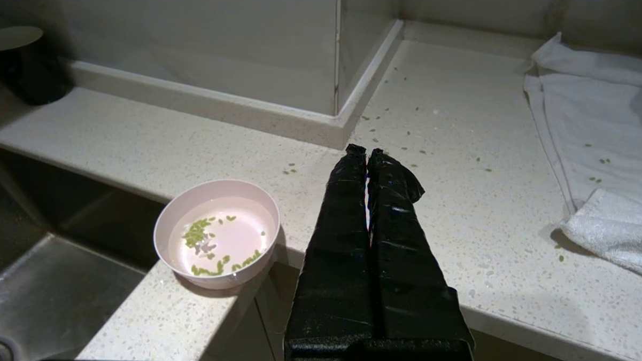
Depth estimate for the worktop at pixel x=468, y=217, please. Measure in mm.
412
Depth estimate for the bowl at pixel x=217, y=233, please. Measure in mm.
376
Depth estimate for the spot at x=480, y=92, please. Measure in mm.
613
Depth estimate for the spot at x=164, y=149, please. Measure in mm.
501
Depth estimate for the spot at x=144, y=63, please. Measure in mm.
549
